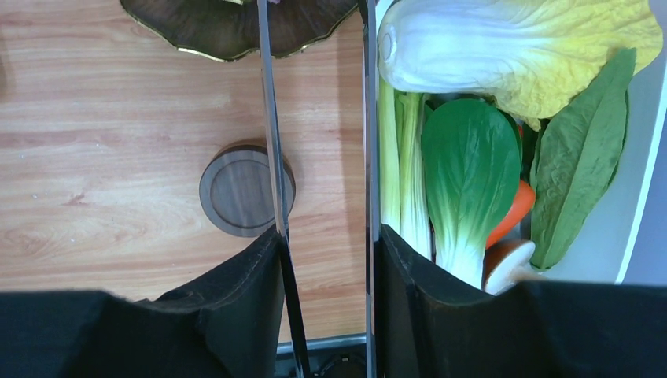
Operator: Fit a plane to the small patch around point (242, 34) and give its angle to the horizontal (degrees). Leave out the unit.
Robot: 33
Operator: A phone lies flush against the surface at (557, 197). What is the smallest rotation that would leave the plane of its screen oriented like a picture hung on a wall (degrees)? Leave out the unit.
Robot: 25
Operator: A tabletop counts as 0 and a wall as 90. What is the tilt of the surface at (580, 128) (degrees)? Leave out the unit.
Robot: 52
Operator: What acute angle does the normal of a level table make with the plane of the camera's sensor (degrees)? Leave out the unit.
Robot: 71
